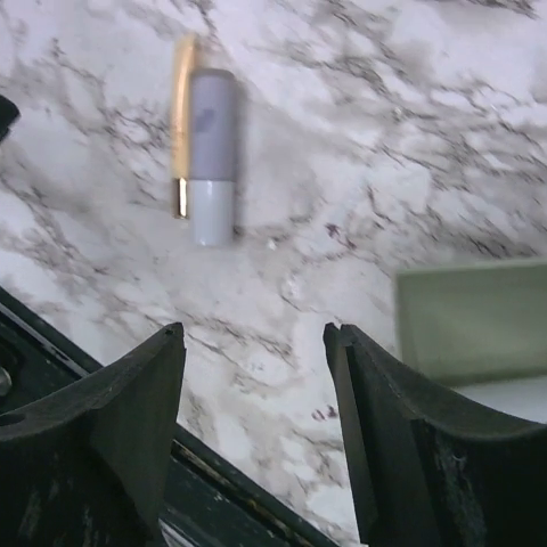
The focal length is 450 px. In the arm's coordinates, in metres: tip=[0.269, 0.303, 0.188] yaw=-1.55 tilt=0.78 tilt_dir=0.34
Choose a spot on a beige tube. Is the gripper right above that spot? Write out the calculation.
Beige tube: at (185, 62)
Where the gripper would land: (346, 271)
Offset right in the image ~ -0.108 m
Offset up in the image ~ 0.147 m
Image right, in the arm's axes = (cos(yaw), sin(yaw)) = (cos(-1.55), sin(-1.55)) = (0.021, -1.000)
Image up, in the arm's axes = (-sin(yaw), cos(yaw)) = (1.000, 0.021)
Move = offset right * image right + offset up * image up = -0.108 * (0.021, -1.000) + 0.147 * (1.000, 0.021) = (0.145, 0.111) m
New position = tip + move = (0.269, 0.303) + (0.145, 0.111) = (0.414, 0.414) m
Distance to move = sqrt(0.145**2 + 0.111**2) = 0.183 m
Lined up (within 0.02 m)? 0.183 >= 0.02, so no
